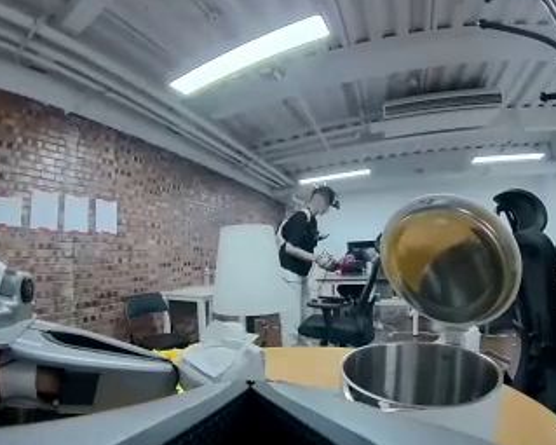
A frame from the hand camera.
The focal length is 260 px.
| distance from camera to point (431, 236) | 0.2 m |
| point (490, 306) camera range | 0.2 m |
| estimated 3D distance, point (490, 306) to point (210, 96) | 3.1 m |
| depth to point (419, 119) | 2.9 m |
